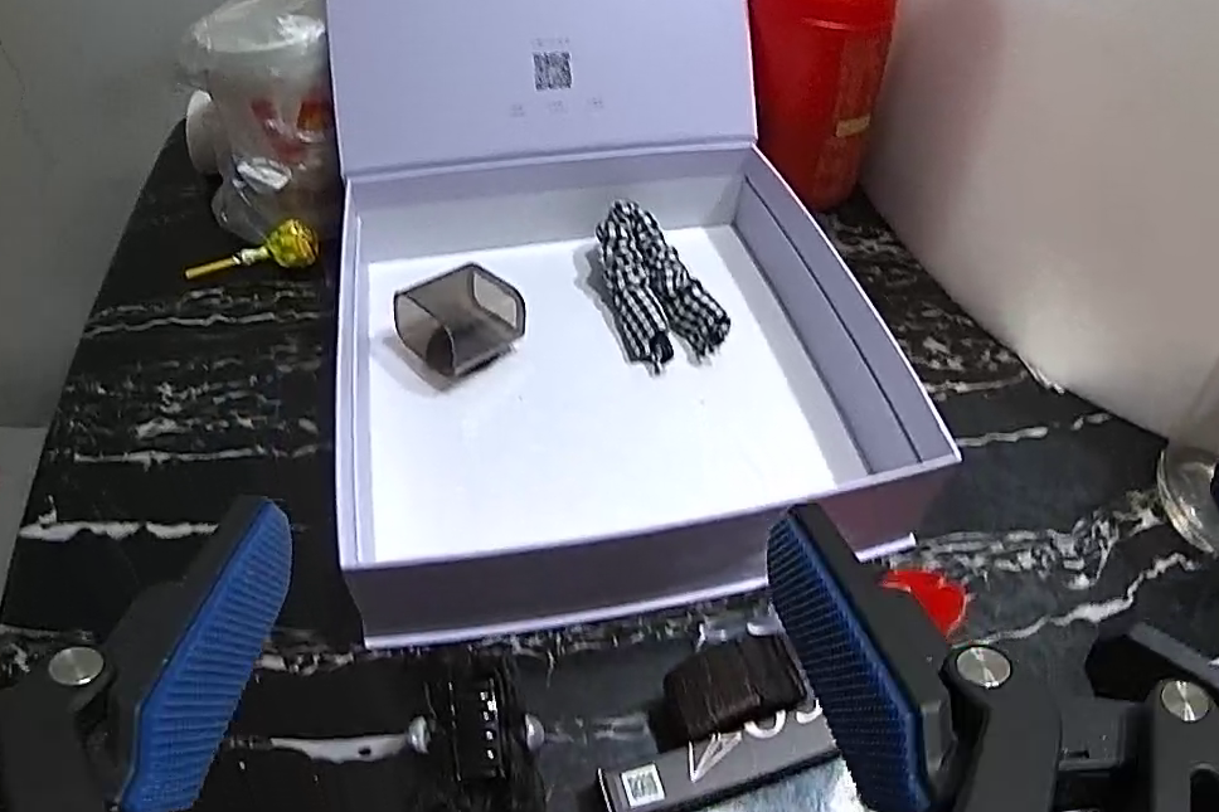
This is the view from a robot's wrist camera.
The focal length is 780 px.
Quick one: tapping the lollipop to move it nearer the dark brown clip at (728, 682). left or right side, as seen in the image? Left
Does a tool sliding straight from the red canister to the lollipop move toward the image's right edge? No
Switching sharp focus from the dark brown clip at (728, 682) to the red canister, should the focus distance move nearer or farther? Farther
For someone facing the lens head-on, which arm, left or right, could reach the open lilac box at (854, 321) without crossing their body? Left
If this picture were rotated 90 degrees clockwise, which of the lollipop or the dark brown clip at (728, 682) would be further left? The dark brown clip
To find the white board at (1131, 157) in a copy of this photo flipped top-to-bottom, should you look on the right or left? Right
